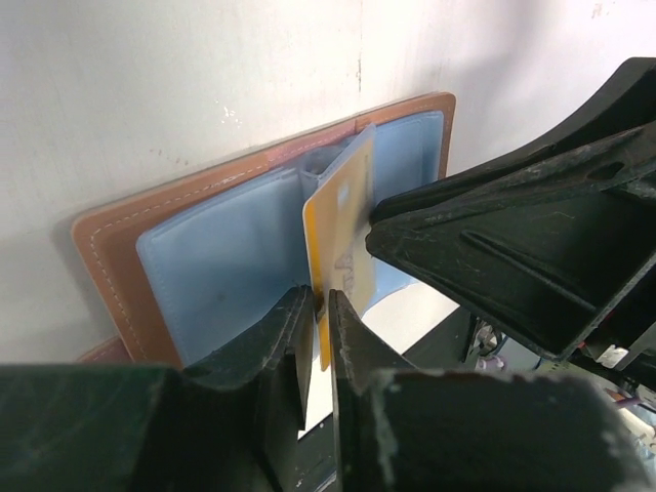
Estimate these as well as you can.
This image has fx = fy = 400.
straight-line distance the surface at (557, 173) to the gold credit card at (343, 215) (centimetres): 7.3
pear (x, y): not in this picture
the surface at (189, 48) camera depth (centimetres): 10.0
